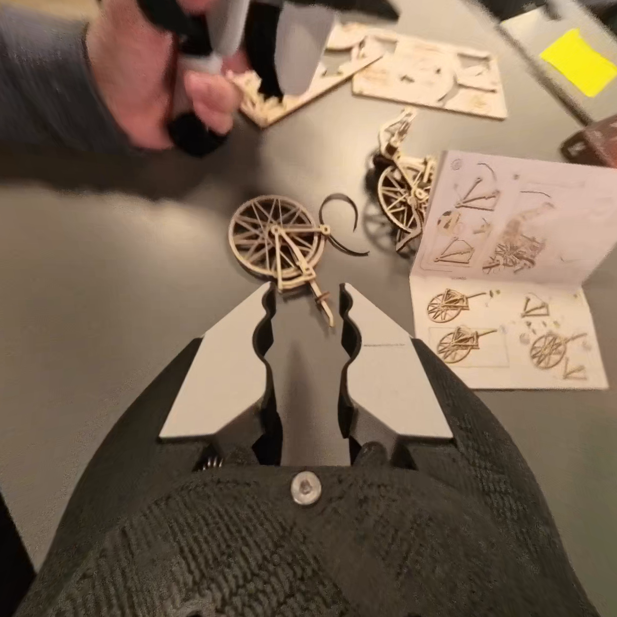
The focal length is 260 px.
**Question:** The open instruction booklet near (500, 283) — depth? [m] Use a full sentence.
**Answer:** The open instruction booklet near (500, 283) sits 0.220 meters from the camera.

**Question:** which of the grey table near (100, 300) and the black curved strip near (339, 197) does the camera see from farther away
Use a full sentence.
**Answer:** For the grey table near (100, 300) versus the black curved strip near (339, 197), the deeper object is the black curved strip.

**Question:** Based on this photo, what's the distance between the black curved strip near (339, 197) and the open instruction booklet near (500, 283)? [m] Use a full sentence.
**Answer:** A string stretched from the black curved strip near (339, 197) to the open instruction booklet near (500, 283) would measure 0.156 meters.

**Question:** From this vantage point, how far off is pixel (3, 127)? [m] Use a full sentence.
**Answer:** The camera's distance to pixel (3, 127) comes out to 0.166 meters.

**Question:** Camera distance of the wheel near (400, 193)? [m] Use a full sentence.
**Answer:** The distance between the lens and the wheel near (400, 193) is 0.214 meters.

**Question:** How far away does the fork near (277, 240) sit from the point where this was shot? [m] Use a full sentence.
**Answer:** The scene depth at the fork near (277, 240) is 0.190 meters.

**Question:** Does pixel (103, 75) or pixel (407, 160) sit farther from the camera? Use a full sentence.
**Answer:** Comparing how far pixel (103, 75) and pixel (407, 160) are from the camera, the farther is pixel (407, 160).

**Question:** What's the as-the-crow-flies distance from pixel (481, 367) to the grey table near (100, 300)? [m] Use a full sentence.
**Answer:** Measured point to point, pixel (481, 367) and the grey table near (100, 300) are 0.275 meters apart.

